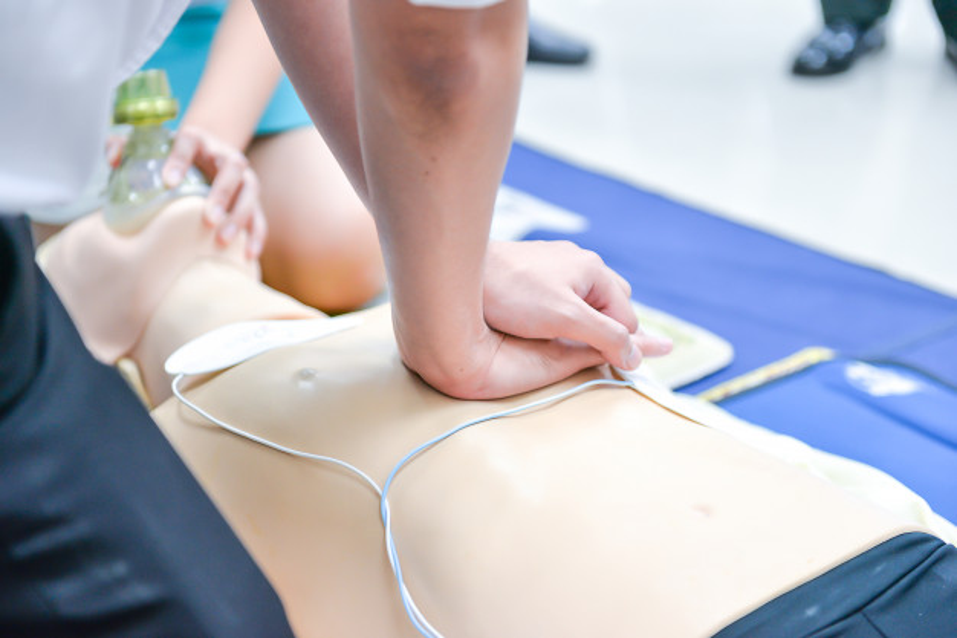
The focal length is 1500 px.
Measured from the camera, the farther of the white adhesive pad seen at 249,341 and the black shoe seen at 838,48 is the black shoe.
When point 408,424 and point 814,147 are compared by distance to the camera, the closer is point 408,424.
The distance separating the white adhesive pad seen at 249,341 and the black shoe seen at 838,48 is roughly 1.68 meters.
